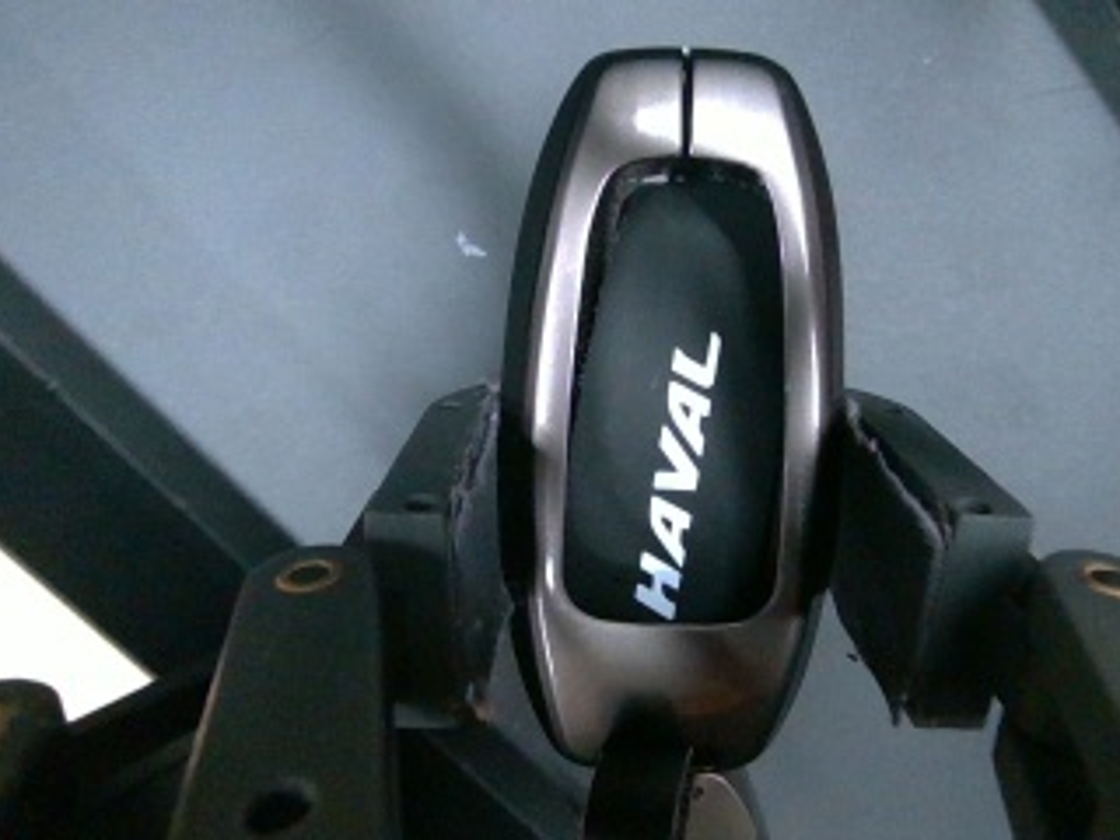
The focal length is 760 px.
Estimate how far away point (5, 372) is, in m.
0.10
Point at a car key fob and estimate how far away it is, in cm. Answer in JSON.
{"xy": [670, 341], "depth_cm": 8.2}
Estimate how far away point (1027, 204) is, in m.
0.12
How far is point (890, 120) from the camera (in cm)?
11.4
